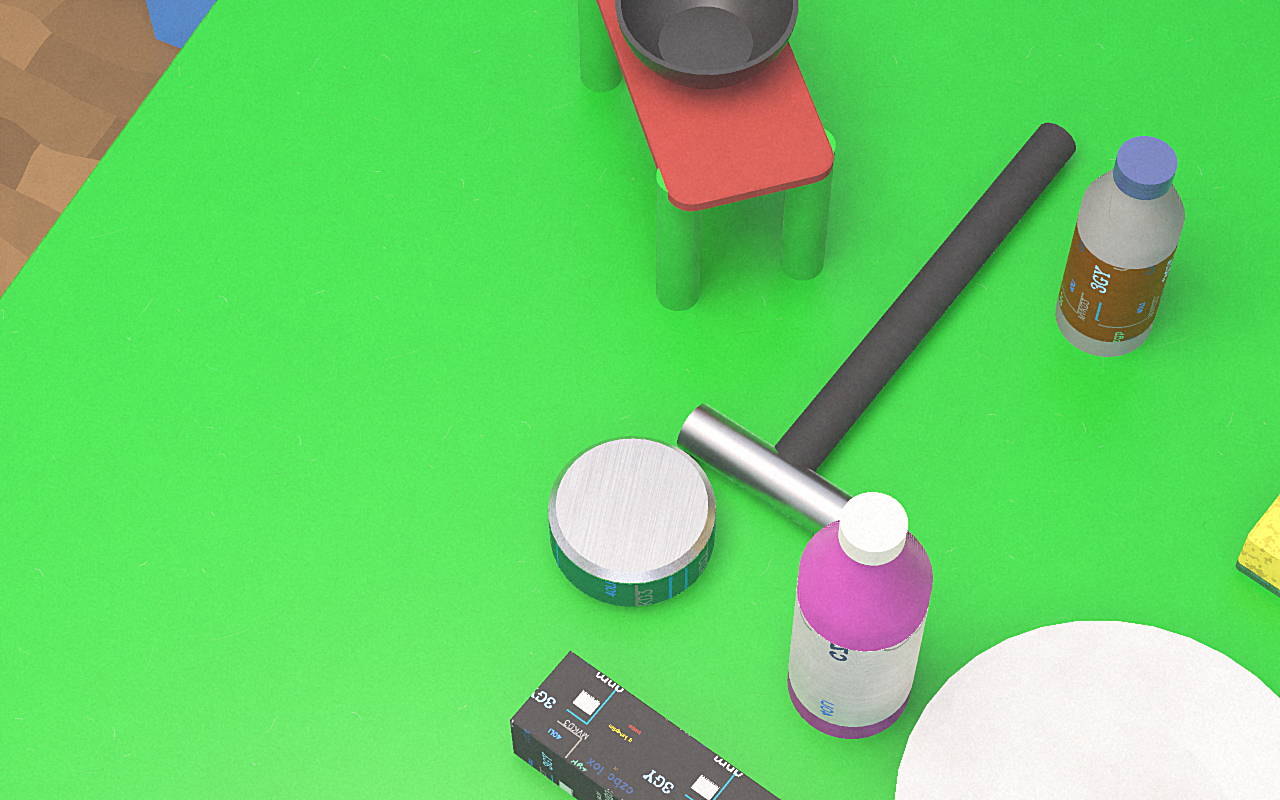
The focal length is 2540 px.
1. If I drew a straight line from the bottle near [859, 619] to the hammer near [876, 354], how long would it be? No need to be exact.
I get 0.2 metres.
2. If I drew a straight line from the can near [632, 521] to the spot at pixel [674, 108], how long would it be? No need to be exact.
I get 0.2 metres.
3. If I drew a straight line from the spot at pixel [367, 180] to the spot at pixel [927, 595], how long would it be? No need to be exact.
I get 0.4 metres.
